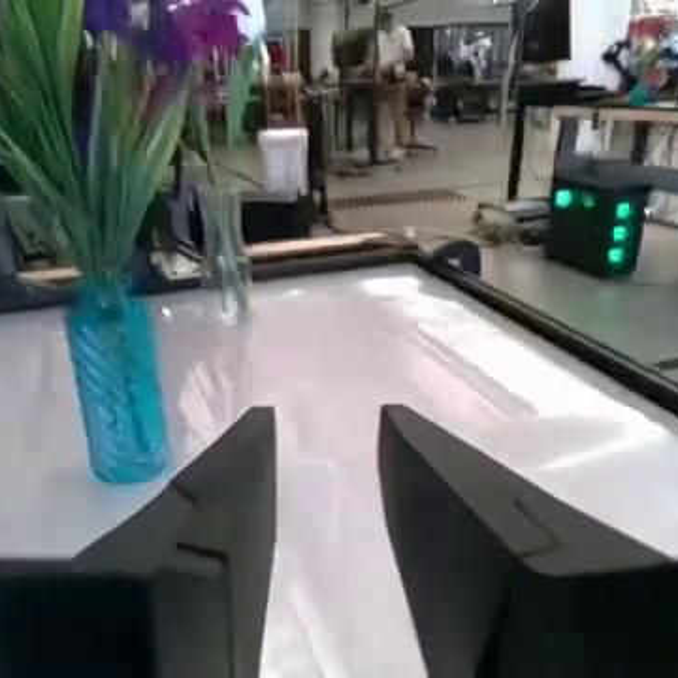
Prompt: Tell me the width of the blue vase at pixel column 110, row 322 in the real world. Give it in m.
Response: Maybe 0.051 metres.

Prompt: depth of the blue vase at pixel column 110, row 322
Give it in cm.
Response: Roughly 37.2 centimetres.

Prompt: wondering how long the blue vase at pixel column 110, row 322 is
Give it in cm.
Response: I make the blue vase at pixel column 110, row 322 about 12.8 centimetres.

